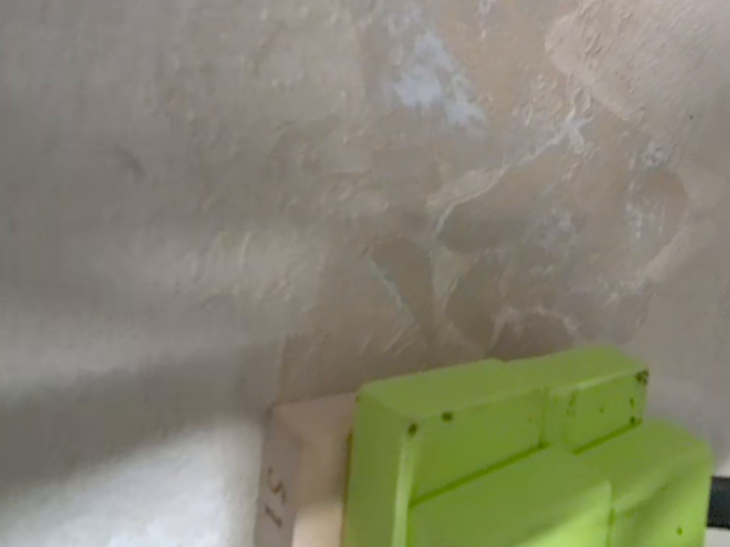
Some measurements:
Q: please estimate depth for the lime-green blocks seen at (515, 537)
A: 10.3 centimeters
Q: What distance is the surface at (263, 3) from the camera at?
A: 11.3 centimeters
Q: Which is further off, the surface at (318, 449) or the surface at (642, 82)?
A: The surface at (642, 82)
Q: camera to the surface at (439, 439) distance pls
A: 11.0 centimeters
Q: What's the range from the camera to the surface at (278, 135)?
A: 11.9 centimeters
